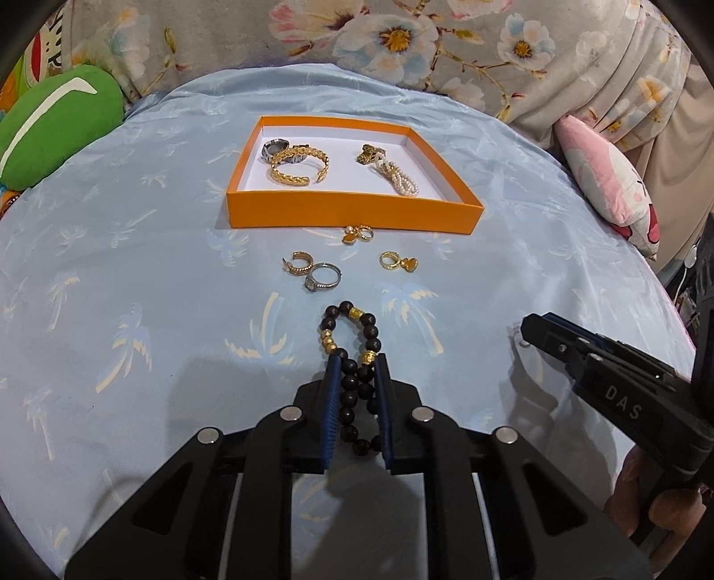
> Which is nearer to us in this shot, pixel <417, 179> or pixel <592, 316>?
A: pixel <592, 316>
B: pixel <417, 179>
A
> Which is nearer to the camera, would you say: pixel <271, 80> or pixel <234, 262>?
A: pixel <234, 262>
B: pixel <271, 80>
A
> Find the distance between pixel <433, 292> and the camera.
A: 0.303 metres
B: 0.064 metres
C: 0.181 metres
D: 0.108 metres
C
